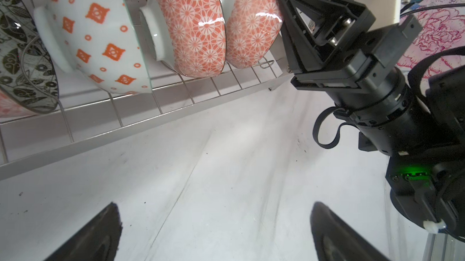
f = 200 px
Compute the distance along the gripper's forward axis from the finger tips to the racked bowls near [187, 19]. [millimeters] 114 mm
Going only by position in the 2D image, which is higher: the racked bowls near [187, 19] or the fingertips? the racked bowls near [187, 19]
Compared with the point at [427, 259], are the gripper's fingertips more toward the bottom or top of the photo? top
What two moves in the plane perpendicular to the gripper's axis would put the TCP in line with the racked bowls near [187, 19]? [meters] 0.022 m left, 0.073 m up
